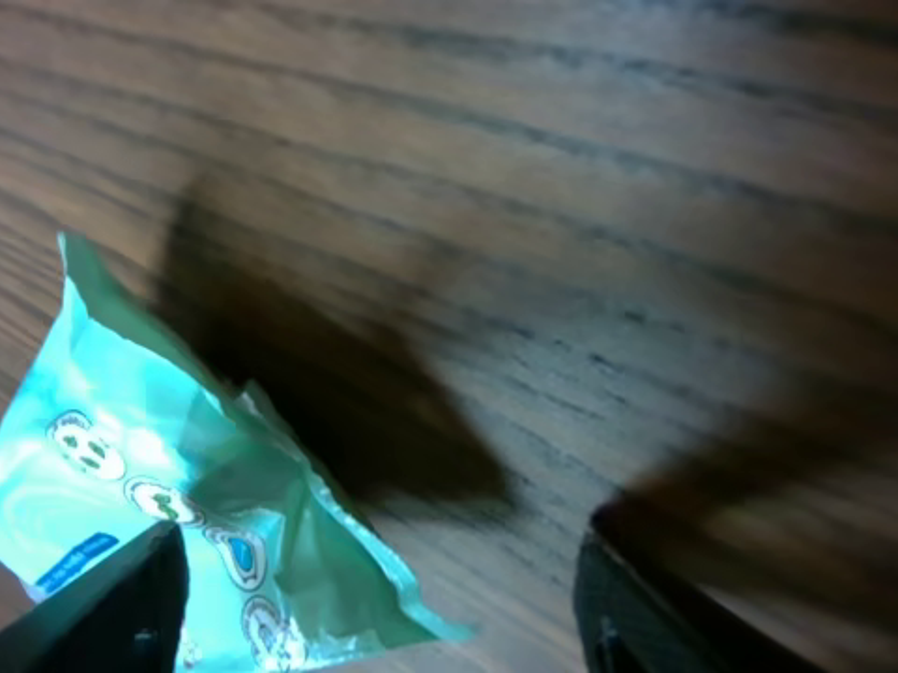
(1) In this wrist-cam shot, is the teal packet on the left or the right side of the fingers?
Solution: Left.
